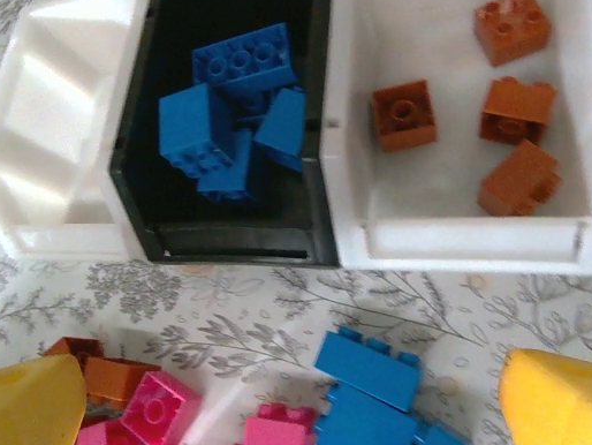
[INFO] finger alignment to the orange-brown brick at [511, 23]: Right 5.0 inches, then up 2.3 inches.
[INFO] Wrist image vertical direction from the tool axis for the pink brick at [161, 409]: Down.
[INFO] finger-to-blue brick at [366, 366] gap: 5.1 inches.
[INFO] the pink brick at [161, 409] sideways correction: Left 2.8 inches.
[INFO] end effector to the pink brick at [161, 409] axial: 4.3 inches.
